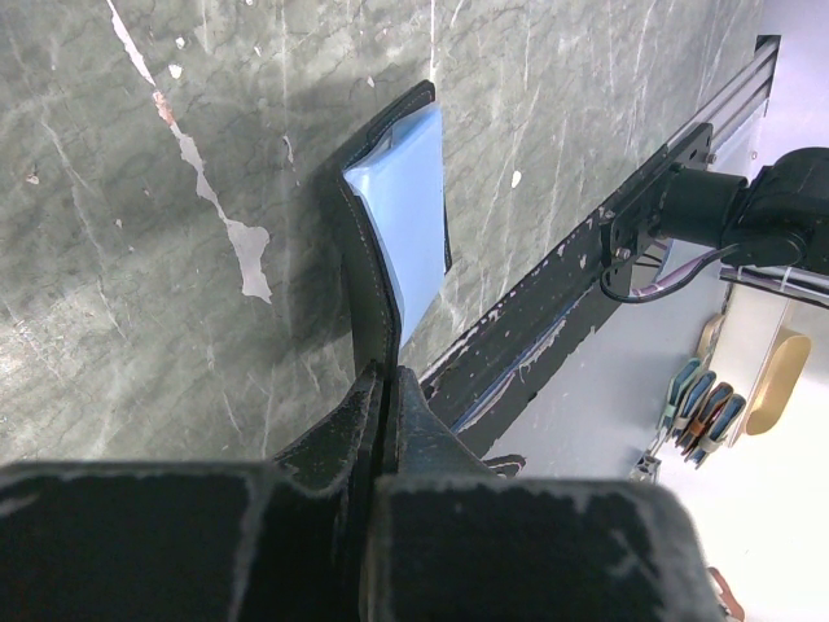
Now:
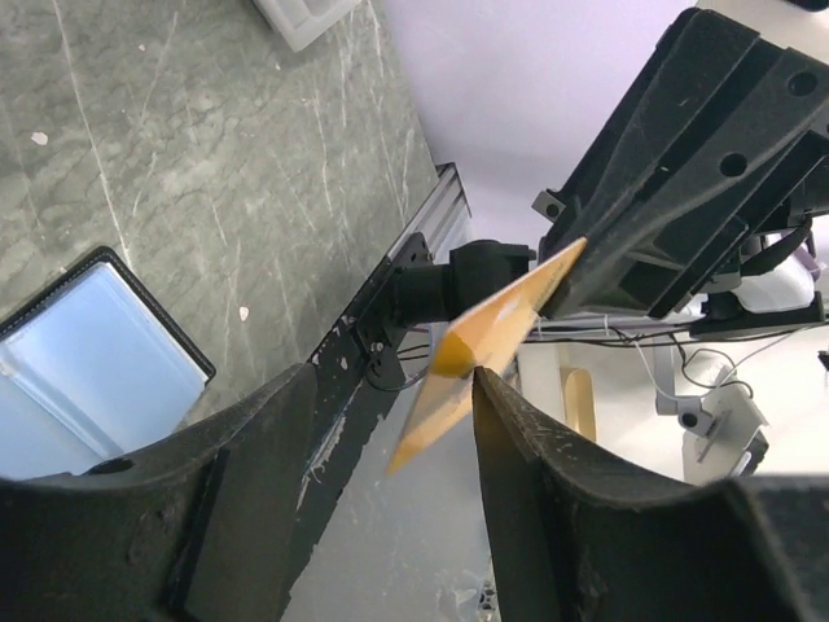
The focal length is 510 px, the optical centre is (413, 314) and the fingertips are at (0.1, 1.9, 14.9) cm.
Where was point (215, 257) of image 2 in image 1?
[511, 102]
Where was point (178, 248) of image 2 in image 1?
[480, 80]
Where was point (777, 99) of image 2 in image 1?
out of view
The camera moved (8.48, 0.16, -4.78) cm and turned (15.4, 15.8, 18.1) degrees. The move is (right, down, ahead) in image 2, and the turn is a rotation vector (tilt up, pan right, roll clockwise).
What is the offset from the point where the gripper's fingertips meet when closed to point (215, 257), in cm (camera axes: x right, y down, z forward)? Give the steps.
Same point in image 1: (511, 102)
Lens distortion: small
With the camera's turn undone = (511, 102) rotated by (-15.4, -15.8, -18.1) degrees = (324, 252)
Parallax in x = 324 - 215 = 109 px
Pixels from centre = 324 - 413 = -89 px
Depth = (focal length * move right - pixels from centre * move ahead) / parallax = (510 * 8.48 - (-89) * (-4.78)) / 109 = (4324.8 - 425.42) / 109 = 3899.38 / 109 = 35.8 cm
Right of the camera = (x - centre x) * depth / focal length = (215 - 413) * 35.8 / 510 = -13.9 cm
Down from the camera = (y - centre y) * depth / focal length = (257 - 314) * 35.8 / 510 = -4.0 cm
From the fingertips = (right, down, depth) - fingertips = (-13.9, -4.0, 35.8) - (0.1, 1.9, 14.9) = (-14.0, -5.9, 20.9) cm
Would the fingertips close on that exact spot? no
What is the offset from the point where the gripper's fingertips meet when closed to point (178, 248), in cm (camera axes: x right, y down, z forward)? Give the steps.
Same point in image 1: (480, 80)
Lens distortion: small
With the camera's turn undone = (480, 80) rotated by (-15.4, -15.8, -18.1) degrees = (289, 240)
Parallax in x = 289 - 178 = 111 px
Pixels from centre = 289 - 413 = -124 px
Depth = (focal length * move right - pixels from centre * move ahead) / parallax = (510 * 8.48 - (-124) * (-4.78)) / 111 = (4324.8 - 592.72) / 111 = 3732.08 / 111 = 33.6 cm
Right of the camera: about -15.7 cm
Down from the camera: about -4.4 cm
From the fingertips = (right, down, depth) - fingertips = (-15.7, -4.4, 33.6) - (0.1, 1.9, 14.9) = (-15.8, -6.3, 18.7) cm
Would the fingertips close on that exact spot? no
